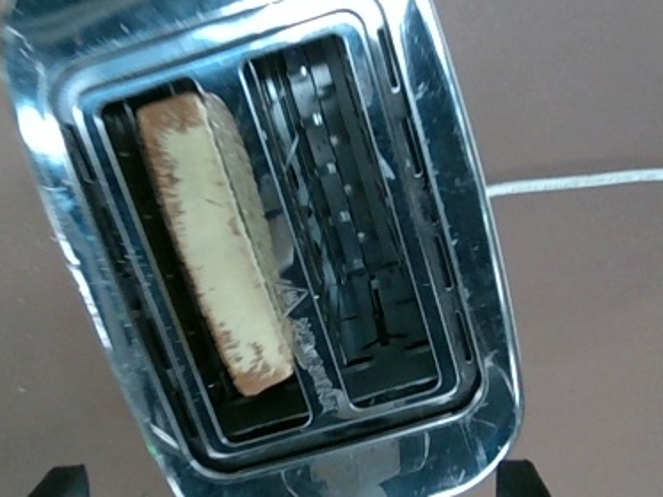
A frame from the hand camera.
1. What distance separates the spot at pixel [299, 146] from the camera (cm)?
approx. 24.2 cm
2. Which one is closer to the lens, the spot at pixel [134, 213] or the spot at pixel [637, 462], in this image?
the spot at pixel [134, 213]
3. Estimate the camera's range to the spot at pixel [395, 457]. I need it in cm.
approx. 27.5 cm
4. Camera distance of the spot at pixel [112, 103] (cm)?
approx. 23.5 cm
